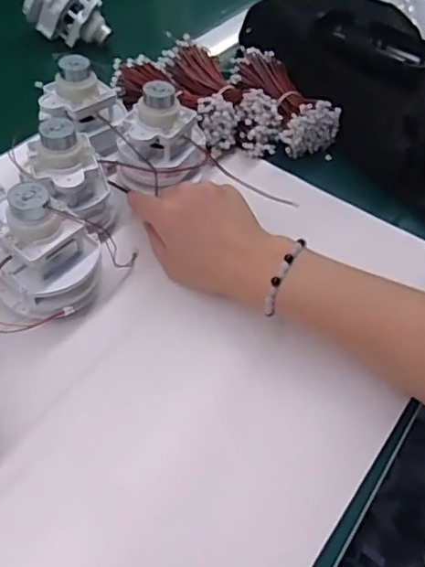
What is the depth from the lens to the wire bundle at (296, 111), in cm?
52.2
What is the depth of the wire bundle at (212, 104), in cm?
52.2
